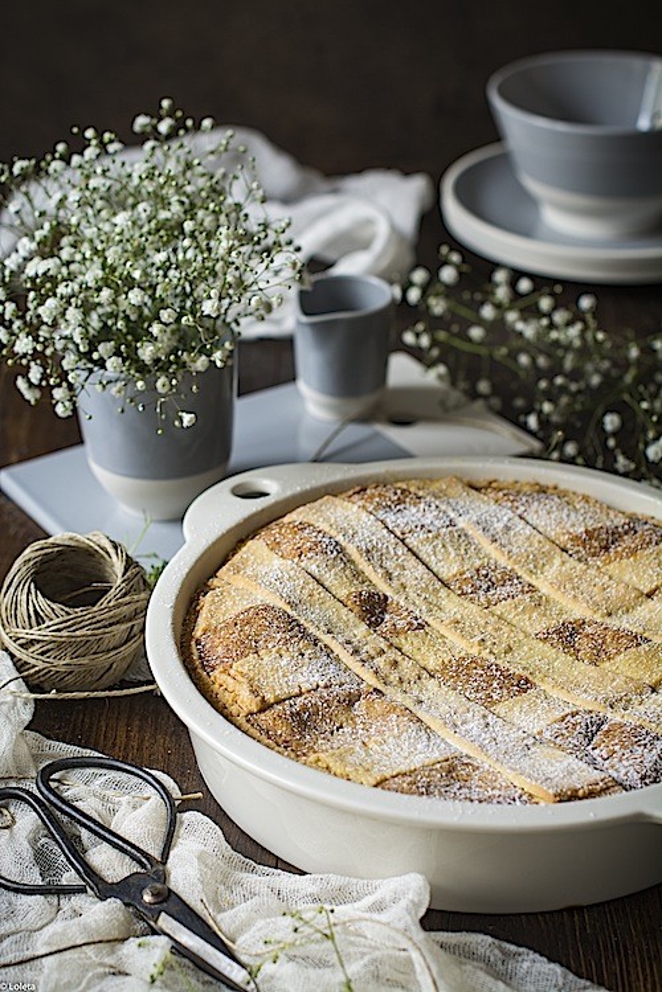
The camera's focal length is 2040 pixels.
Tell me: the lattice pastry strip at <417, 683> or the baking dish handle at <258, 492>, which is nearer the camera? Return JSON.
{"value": "lattice pastry strip"}
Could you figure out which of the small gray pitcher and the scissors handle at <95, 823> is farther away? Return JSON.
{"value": "small gray pitcher"}
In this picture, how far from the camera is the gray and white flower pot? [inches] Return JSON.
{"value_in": 42.8}
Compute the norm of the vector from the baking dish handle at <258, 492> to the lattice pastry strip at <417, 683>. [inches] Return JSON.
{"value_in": 7.4}
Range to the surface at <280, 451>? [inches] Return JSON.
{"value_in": 47.3}
